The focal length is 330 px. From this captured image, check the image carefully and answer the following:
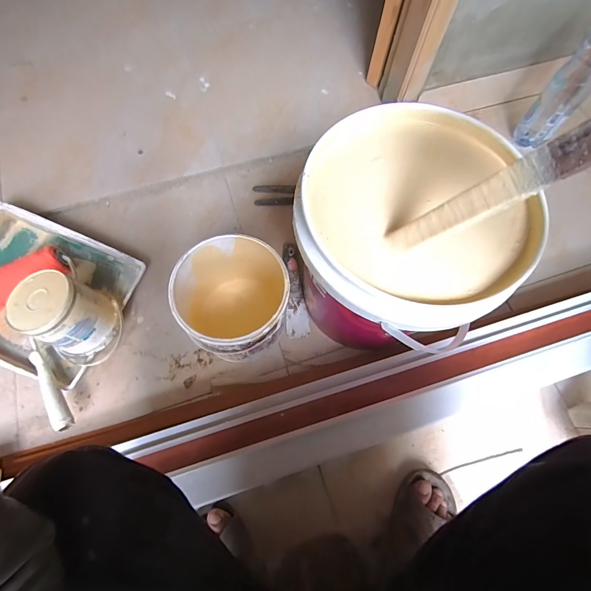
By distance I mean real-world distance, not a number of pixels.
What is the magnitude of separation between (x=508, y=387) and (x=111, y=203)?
0.899 m

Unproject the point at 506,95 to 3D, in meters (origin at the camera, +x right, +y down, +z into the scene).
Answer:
(0.564, -0.536, 0.882)

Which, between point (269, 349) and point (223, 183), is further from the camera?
point (223, 183)

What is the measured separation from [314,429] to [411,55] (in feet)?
2.561

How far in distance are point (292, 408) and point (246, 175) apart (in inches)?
21.33

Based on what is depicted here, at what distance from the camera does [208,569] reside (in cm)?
35.8

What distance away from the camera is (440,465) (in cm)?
59.2

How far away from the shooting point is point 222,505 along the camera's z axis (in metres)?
0.540

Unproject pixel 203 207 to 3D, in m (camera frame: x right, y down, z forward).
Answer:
(-0.213, -0.205, 0.766)

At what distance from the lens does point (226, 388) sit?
62.4 centimetres

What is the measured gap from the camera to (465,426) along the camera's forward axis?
1.948ft

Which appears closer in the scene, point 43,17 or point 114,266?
point 114,266

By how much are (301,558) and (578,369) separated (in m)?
0.585

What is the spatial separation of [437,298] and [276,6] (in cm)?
109.6

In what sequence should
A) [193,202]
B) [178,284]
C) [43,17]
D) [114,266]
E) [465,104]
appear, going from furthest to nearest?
[43,17], [465,104], [193,202], [114,266], [178,284]

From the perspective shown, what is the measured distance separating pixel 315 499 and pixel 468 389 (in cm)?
32.9

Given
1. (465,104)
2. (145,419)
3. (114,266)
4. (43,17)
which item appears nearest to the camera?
(145,419)

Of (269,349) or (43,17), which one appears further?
(43,17)

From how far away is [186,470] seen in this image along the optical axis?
1.717 ft

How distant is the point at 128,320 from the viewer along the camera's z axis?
65.6 centimetres

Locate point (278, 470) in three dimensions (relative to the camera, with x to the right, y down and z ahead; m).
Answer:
(-0.027, 0.285, 0.537)

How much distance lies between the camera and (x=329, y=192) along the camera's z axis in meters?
0.412

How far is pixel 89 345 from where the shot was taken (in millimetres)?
571
